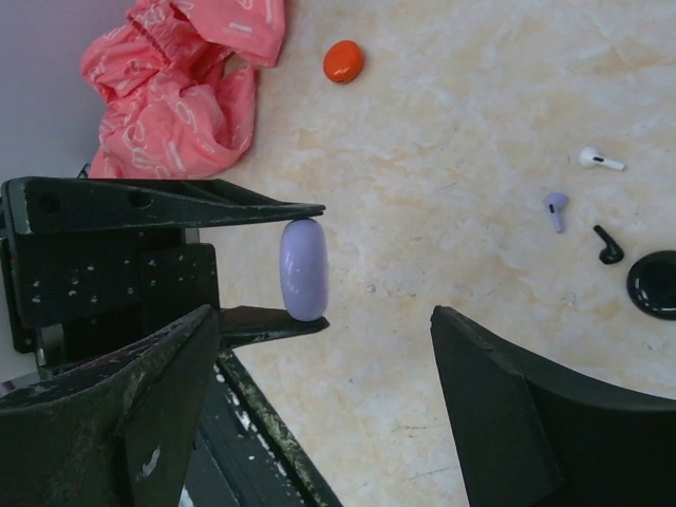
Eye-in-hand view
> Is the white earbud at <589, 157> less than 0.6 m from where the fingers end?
yes
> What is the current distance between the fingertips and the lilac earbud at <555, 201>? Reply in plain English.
Straight-line range from the fingertips to the lilac earbud at <555, 201>: 0.266 m.
